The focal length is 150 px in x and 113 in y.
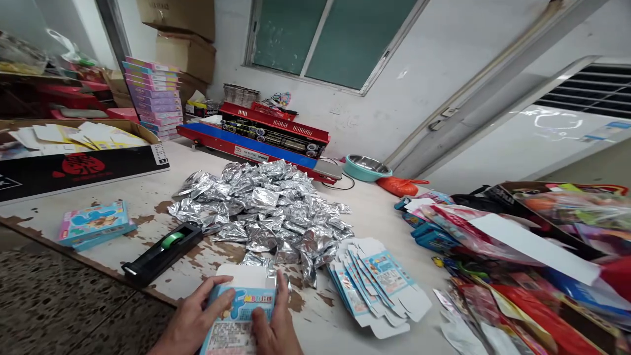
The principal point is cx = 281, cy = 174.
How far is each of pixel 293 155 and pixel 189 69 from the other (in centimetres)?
199.8

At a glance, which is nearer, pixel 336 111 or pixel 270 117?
pixel 270 117

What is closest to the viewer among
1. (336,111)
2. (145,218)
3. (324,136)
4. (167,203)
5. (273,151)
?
(145,218)

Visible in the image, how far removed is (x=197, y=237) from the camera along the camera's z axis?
0.41 meters

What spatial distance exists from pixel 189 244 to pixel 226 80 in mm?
2501

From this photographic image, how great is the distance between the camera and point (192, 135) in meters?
0.85

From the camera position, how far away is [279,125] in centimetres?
83.3

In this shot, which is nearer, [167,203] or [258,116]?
[167,203]

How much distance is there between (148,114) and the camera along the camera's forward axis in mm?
770

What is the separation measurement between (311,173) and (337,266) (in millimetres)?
466

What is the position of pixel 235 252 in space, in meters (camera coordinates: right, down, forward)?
(-0.128, 0.287, 0.425)

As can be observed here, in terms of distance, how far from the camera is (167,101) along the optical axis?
2.561 feet

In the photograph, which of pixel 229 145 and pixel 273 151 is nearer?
pixel 229 145

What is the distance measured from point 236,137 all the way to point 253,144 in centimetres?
13.7

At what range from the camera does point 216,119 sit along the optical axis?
1201 mm

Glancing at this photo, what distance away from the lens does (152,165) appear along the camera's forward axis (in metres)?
0.66

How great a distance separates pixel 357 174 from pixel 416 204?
37.2cm

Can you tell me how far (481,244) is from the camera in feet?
1.56

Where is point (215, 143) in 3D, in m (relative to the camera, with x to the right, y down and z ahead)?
(-0.352, -0.222, 0.812)

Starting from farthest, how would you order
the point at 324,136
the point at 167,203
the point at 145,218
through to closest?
the point at 324,136, the point at 167,203, the point at 145,218

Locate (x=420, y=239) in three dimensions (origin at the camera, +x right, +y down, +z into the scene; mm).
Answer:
(566, 352, 626)

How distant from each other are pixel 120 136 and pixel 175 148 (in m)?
0.33

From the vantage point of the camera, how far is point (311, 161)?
2.622ft
